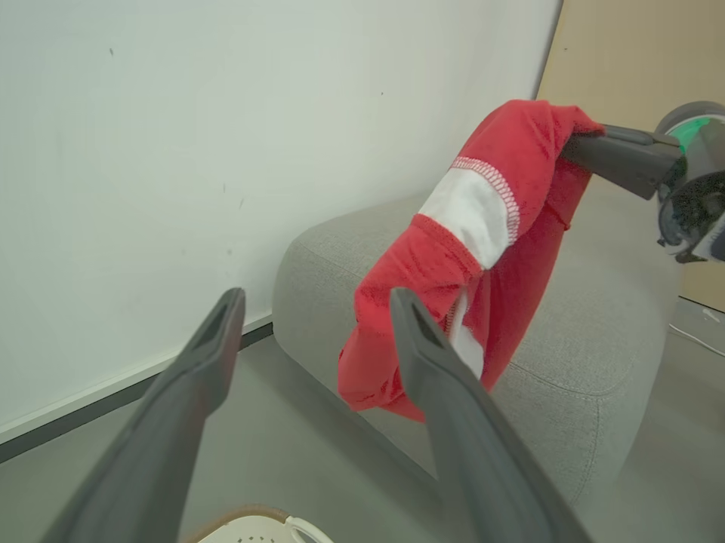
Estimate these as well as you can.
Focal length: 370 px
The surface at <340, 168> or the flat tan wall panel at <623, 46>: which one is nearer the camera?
The surface at <340, 168>.
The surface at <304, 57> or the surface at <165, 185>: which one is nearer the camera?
The surface at <165, 185>.
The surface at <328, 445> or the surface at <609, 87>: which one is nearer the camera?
The surface at <328, 445>.
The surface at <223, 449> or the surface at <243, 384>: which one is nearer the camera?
The surface at <223, 449>.
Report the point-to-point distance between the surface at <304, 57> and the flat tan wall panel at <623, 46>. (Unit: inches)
42.2 inches.
